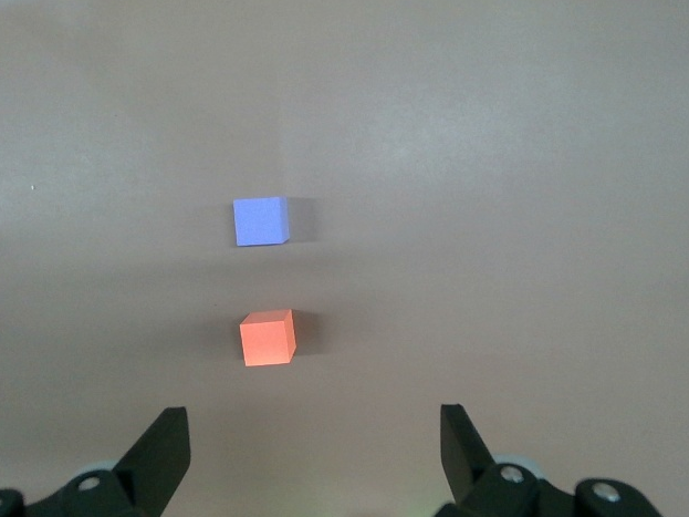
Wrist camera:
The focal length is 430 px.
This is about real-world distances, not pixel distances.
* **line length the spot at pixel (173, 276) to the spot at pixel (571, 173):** 0.59m
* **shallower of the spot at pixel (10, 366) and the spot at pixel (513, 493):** The spot at pixel (513, 493)
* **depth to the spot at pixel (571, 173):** 0.58m
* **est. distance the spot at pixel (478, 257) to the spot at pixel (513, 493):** 0.54m
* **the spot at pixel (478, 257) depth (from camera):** 0.61m
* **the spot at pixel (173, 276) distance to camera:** 0.63m
